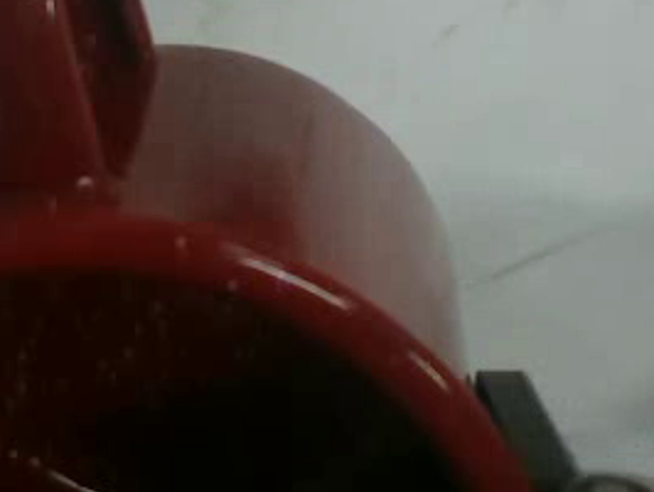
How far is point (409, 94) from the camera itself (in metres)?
0.385

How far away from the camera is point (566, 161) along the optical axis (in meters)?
0.385

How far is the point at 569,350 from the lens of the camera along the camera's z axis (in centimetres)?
39.0

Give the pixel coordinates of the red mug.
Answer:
[168, 404]

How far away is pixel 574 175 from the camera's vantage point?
1.263ft

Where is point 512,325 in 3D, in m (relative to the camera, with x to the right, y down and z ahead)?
(0.048, 0.021, 0.391)

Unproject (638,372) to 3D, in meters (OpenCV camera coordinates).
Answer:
(0.079, 0.032, 0.390)

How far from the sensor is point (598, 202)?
15.17 inches

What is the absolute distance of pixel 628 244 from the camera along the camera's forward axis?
15.21 inches

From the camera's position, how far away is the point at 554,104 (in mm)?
383

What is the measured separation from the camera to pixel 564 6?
1.248ft
